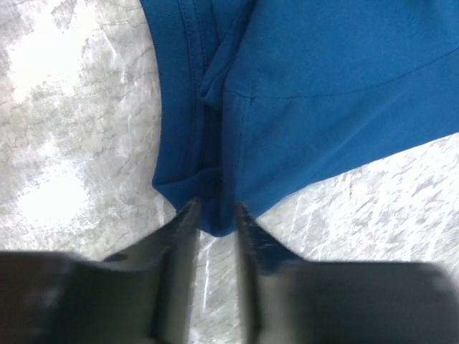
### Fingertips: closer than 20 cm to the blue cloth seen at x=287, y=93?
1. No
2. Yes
2. Yes

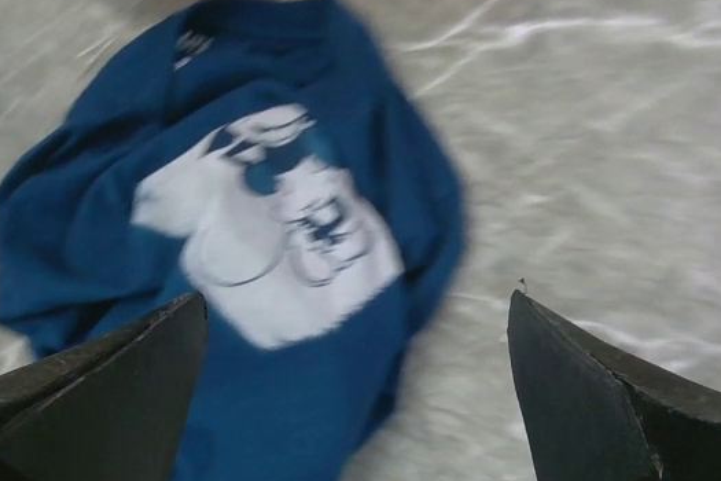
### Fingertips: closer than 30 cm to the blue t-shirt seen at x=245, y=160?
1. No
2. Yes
2. Yes

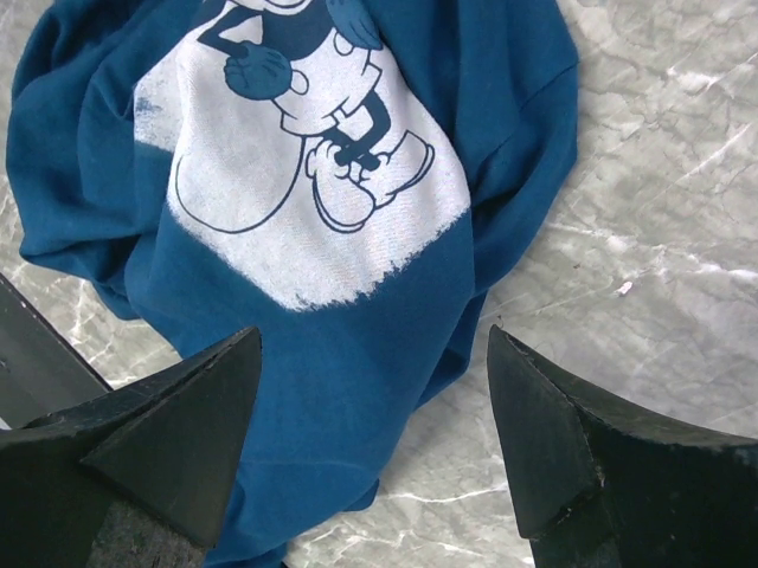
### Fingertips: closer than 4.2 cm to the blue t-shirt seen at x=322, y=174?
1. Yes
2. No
2. No

